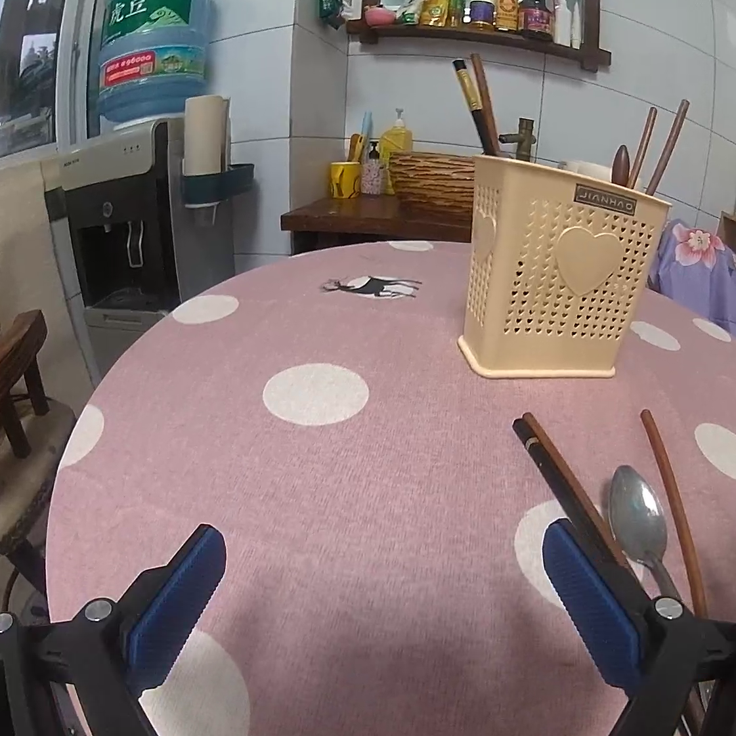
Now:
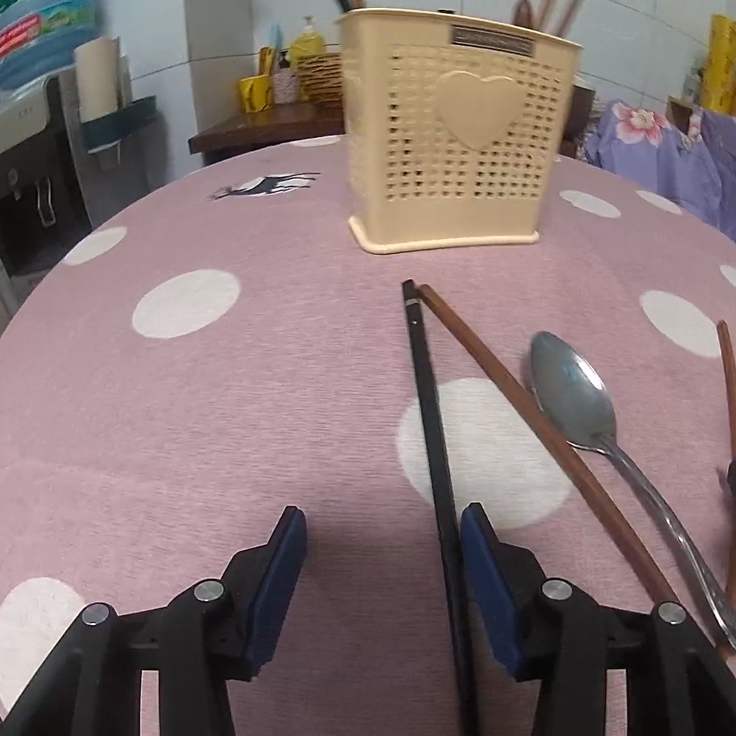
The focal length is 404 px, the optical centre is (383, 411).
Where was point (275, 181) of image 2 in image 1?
[381, 284]
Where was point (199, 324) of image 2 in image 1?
[335, 418]
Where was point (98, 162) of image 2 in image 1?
[193, 218]
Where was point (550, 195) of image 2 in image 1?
[626, 331]
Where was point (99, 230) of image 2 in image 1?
[207, 293]
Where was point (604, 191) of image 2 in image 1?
[666, 322]
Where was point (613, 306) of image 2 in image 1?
[673, 439]
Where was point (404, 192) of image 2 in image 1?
[517, 327]
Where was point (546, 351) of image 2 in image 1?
[623, 481]
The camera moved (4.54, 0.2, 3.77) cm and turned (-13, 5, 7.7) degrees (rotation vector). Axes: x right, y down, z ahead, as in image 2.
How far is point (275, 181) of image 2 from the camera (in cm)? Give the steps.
In image 1: (381, 284)
Lens distortion: too large to triangulate
Depth by eye ≈ 34.9 cm
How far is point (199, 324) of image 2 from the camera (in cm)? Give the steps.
In image 1: (335, 418)
Lens distortion: too large to triangulate
Depth by eye ≈ 19.7 cm
